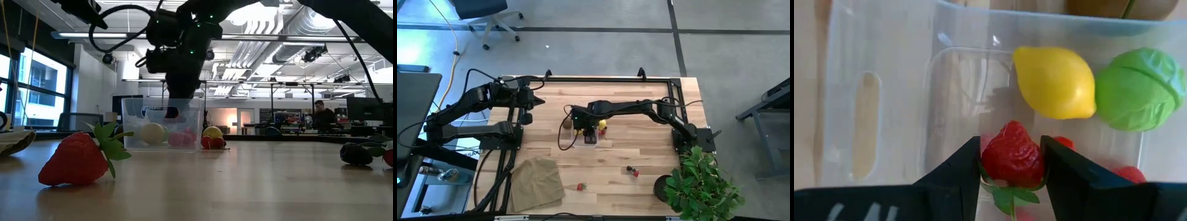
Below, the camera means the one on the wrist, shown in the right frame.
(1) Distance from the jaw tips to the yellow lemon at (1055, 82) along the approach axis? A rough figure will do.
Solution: 2 cm.
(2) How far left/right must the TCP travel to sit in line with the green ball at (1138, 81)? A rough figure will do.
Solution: 7 cm right.
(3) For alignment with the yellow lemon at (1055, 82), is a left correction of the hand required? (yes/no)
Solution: No.
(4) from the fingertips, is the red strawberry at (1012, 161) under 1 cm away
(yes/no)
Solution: No.
